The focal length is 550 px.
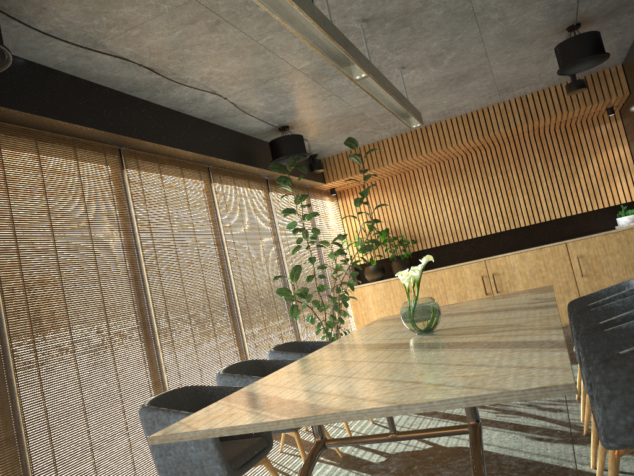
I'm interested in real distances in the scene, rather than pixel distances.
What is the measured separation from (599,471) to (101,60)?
435cm

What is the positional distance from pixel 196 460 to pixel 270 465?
0.59m

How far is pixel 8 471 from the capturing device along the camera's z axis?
3422 millimetres

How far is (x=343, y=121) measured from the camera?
7387 mm

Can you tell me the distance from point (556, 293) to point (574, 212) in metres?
1.43

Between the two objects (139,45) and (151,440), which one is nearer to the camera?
(151,440)

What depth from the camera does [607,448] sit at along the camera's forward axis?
2495 millimetres

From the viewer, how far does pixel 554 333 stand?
9.21 feet

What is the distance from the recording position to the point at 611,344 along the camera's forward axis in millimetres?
2987

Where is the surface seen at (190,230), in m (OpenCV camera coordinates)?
(-1.34, -0.08, 5.80)

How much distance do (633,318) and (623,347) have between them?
338 millimetres

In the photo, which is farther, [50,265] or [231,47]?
[231,47]

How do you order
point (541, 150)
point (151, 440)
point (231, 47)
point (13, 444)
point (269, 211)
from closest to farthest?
point (151, 440) < point (13, 444) < point (231, 47) < point (269, 211) < point (541, 150)

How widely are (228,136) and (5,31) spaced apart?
10.2ft

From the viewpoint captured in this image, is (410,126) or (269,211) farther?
(269,211)

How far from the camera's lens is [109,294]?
454 cm

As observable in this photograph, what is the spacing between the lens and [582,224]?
9.00 metres

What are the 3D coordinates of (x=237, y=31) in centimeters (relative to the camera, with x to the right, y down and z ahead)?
(-62, -161, 429)

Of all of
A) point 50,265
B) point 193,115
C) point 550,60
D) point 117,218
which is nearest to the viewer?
point 50,265

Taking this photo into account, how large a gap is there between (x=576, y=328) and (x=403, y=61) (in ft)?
10.5

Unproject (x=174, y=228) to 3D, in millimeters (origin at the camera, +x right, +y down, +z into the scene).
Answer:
(-1443, -97, 5553)

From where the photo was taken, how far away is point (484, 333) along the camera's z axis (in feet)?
11.0

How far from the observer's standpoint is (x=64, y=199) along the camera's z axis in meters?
4.33
